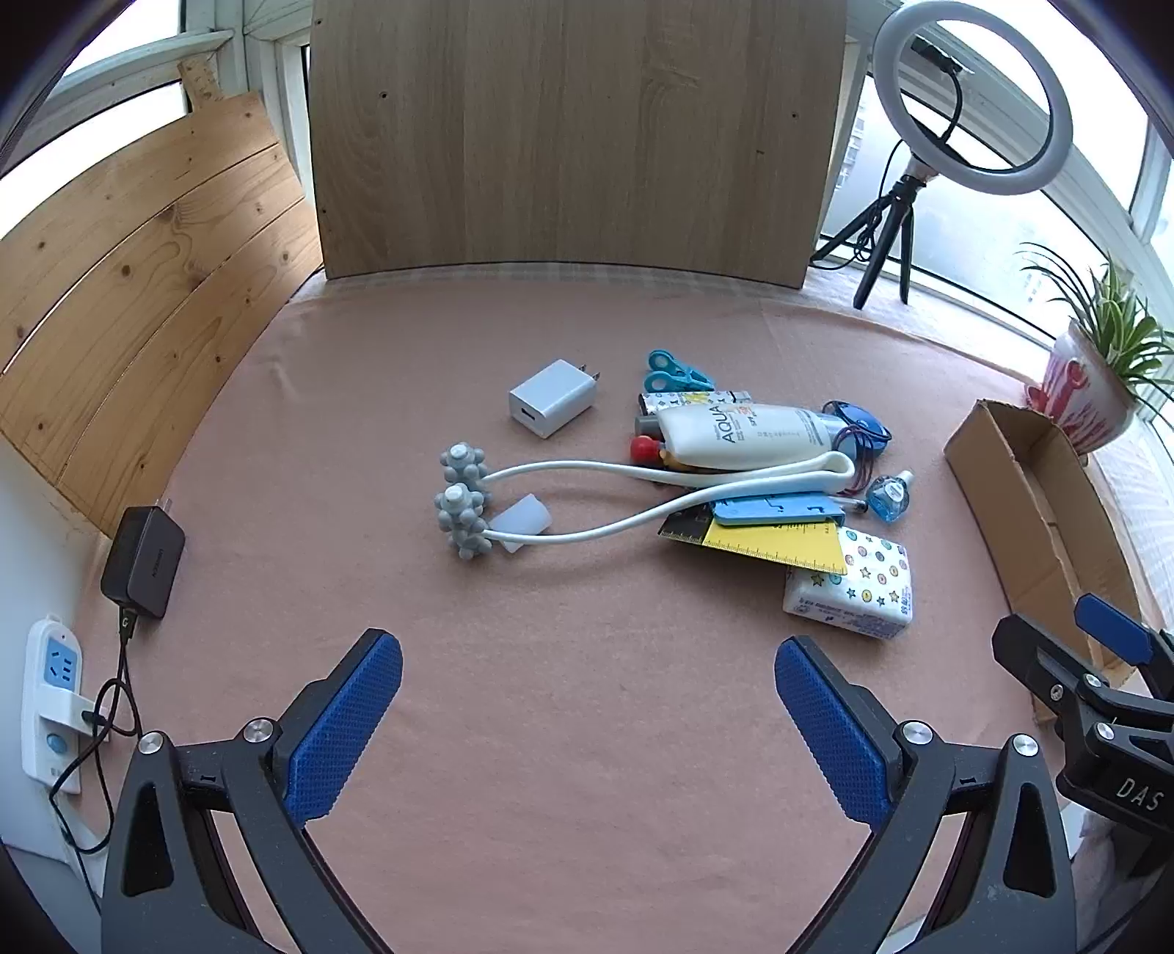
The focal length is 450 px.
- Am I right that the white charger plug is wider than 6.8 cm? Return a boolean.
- false
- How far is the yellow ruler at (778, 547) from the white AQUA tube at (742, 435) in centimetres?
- 6.5 cm
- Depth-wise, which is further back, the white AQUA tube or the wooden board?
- the wooden board
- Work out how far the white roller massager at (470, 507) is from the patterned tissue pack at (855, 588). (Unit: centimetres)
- 19.5 cm
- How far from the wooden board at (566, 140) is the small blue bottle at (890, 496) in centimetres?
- 41.4 cm
